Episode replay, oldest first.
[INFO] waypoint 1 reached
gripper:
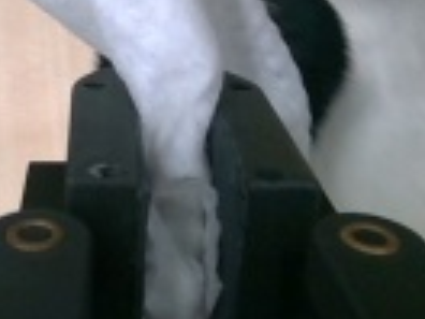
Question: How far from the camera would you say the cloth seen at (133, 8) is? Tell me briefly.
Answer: 82 mm.

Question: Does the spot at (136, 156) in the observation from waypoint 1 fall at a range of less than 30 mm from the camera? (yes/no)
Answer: no

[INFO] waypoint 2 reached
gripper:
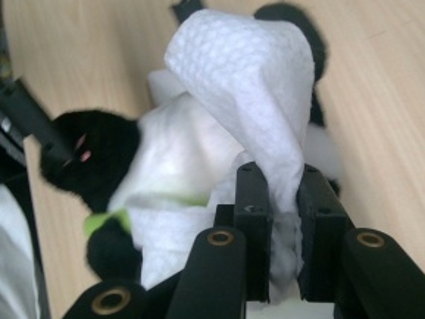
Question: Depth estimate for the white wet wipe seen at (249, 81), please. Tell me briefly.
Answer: It's 79 mm away.

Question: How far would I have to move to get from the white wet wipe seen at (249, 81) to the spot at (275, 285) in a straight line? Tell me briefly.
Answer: About 54 mm.

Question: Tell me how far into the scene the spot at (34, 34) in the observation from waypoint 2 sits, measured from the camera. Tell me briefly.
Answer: About 328 mm from the camera.

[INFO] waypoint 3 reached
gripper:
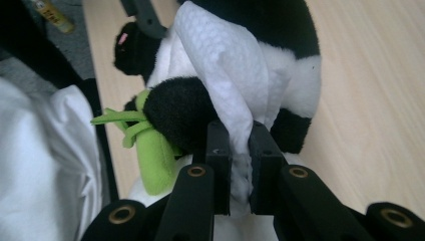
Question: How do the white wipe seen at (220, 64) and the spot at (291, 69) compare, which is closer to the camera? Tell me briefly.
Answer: Going with the white wipe seen at (220, 64).

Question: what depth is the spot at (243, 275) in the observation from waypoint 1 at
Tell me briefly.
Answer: Around 77 mm.

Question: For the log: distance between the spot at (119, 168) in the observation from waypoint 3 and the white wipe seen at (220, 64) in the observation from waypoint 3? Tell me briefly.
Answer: 183 mm or so.

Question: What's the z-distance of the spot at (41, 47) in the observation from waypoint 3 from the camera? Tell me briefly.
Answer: 366 mm.

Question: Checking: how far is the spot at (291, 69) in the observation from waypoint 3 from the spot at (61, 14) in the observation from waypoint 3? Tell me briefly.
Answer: roughly 1253 mm

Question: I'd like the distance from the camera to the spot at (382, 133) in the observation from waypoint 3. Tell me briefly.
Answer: Around 211 mm.

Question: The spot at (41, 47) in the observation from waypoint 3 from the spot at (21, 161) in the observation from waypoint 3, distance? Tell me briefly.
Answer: Close to 214 mm.

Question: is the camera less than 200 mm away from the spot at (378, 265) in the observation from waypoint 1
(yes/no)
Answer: yes

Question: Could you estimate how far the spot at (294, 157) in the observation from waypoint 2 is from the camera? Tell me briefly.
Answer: 87 mm from the camera.

